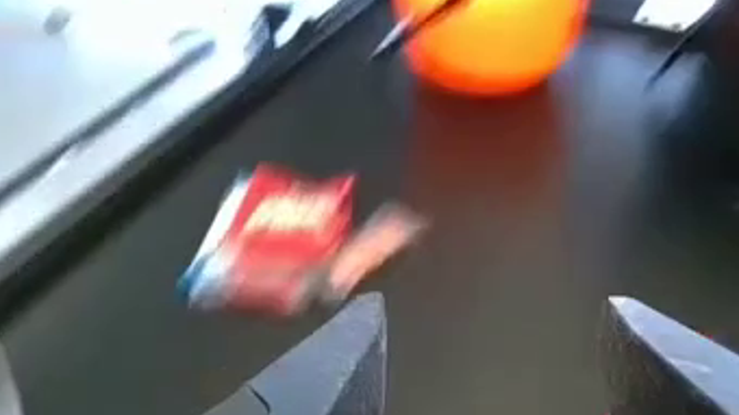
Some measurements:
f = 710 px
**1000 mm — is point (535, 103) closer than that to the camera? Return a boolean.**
True

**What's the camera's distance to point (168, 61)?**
Approx. 2447 mm

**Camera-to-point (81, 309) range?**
Approx. 476 mm

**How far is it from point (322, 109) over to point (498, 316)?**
Approx. 275 mm

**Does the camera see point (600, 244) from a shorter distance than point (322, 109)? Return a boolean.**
True

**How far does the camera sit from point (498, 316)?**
Approx. 444 mm

